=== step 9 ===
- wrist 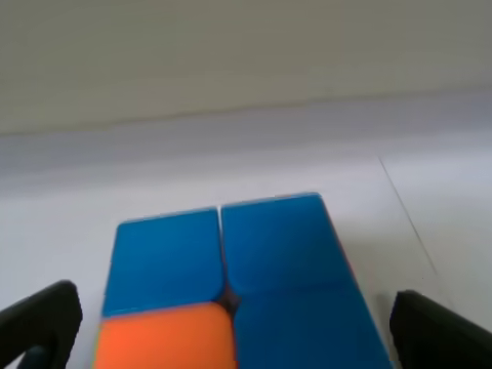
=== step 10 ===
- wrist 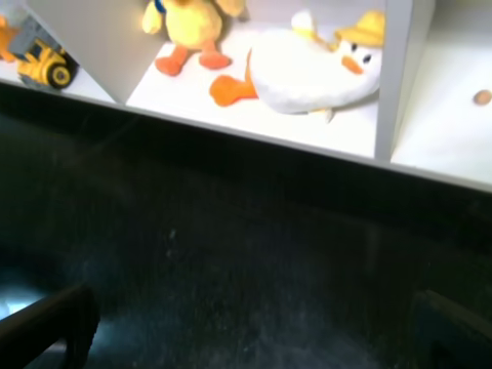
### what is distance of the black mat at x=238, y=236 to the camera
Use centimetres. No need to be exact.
Estimated at 39 centimetres.

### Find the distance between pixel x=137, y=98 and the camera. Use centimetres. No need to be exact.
The depth is 41 centimetres.

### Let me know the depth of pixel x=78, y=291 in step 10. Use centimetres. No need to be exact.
9 centimetres or so.

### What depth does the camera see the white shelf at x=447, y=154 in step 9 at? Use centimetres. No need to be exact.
Close to 18 centimetres.

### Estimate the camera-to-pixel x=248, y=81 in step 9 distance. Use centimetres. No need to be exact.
Pixel x=248, y=81 in step 9 sits about 21 centimetres away.

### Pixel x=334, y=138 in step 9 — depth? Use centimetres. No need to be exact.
Estimated at 20 centimetres.

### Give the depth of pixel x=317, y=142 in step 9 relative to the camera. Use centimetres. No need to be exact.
The depth is 20 centimetres.

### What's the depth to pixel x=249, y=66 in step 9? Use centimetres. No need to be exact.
Its depth is about 20 centimetres.

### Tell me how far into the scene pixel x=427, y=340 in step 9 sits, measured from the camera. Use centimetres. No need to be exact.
8 centimetres, roughly.

